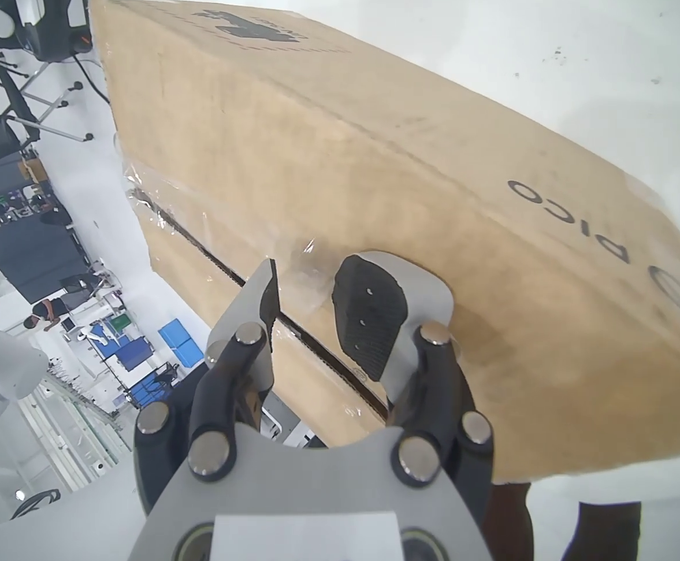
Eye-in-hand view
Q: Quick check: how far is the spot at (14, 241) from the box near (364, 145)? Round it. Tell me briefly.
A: Straight line: 516 cm.
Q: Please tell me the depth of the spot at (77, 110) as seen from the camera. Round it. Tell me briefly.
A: The spot at (77, 110) sits about 184 cm away.
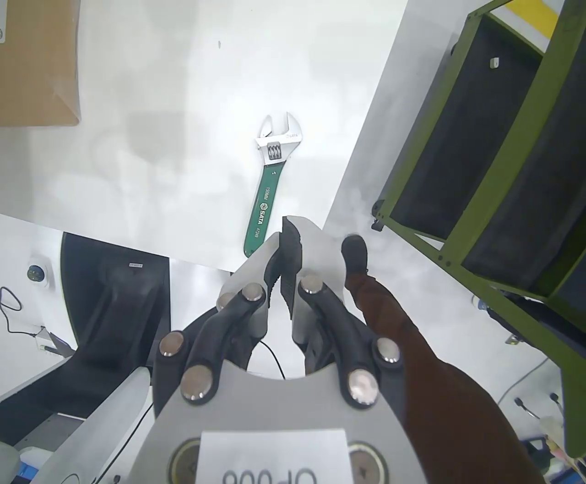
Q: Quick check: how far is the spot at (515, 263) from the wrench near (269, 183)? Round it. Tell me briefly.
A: Straight line: 73 cm.
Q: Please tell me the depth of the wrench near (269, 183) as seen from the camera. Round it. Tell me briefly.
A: The wrench near (269, 183) sits about 22 cm away.
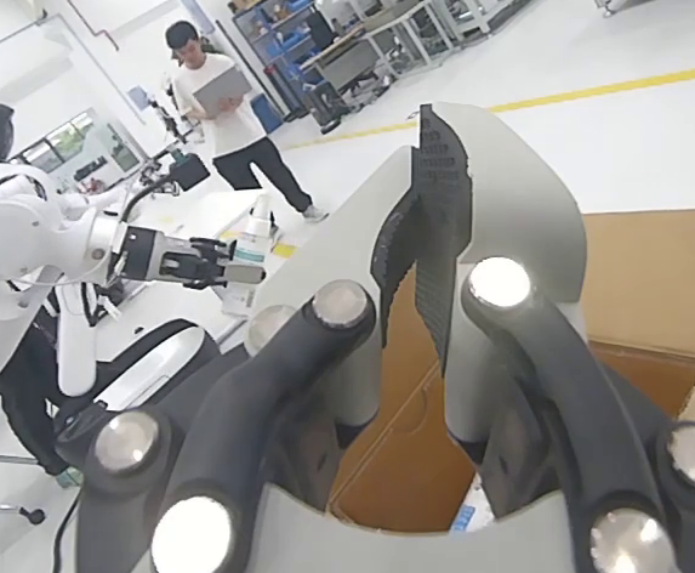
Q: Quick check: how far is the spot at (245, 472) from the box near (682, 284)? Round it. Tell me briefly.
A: Straight line: 47 cm.
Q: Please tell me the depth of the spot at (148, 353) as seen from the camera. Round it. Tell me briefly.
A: The spot at (148, 353) sits about 258 cm away.
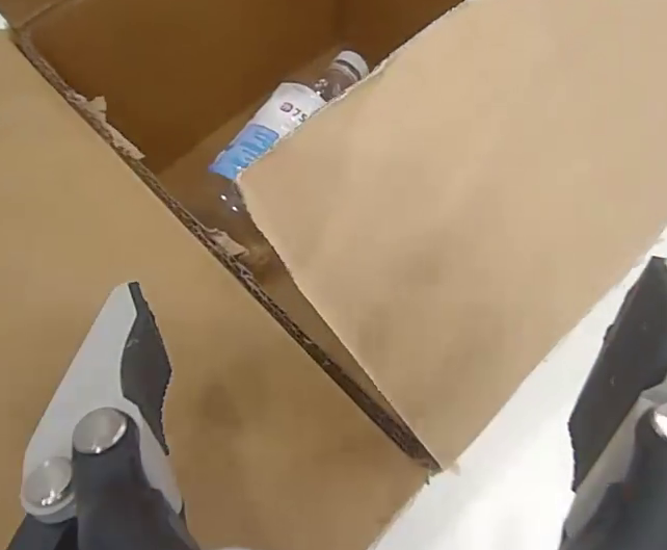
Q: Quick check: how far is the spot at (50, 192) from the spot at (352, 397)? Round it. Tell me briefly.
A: Straight line: 14 cm.
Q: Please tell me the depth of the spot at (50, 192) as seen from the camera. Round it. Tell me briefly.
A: The spot at (50, 192) sits about 20 cm away.
